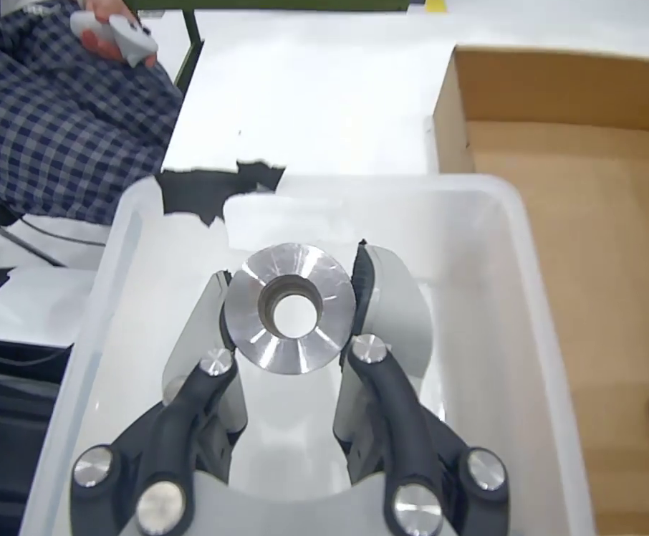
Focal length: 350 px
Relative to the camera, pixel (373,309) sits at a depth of 10.0cm.
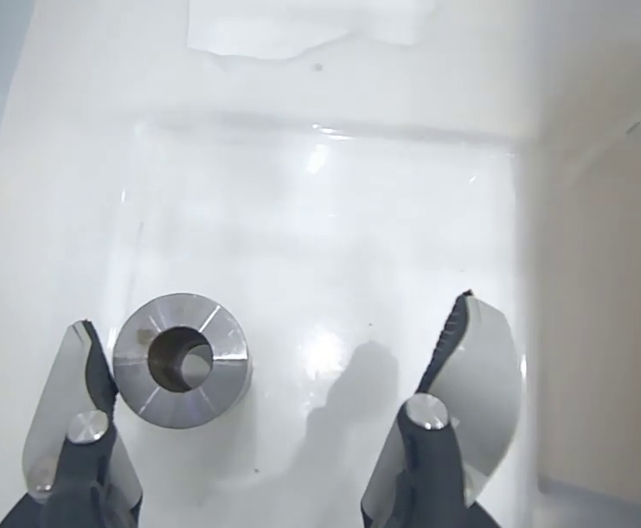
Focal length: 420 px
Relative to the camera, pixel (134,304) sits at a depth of 16.0cm.
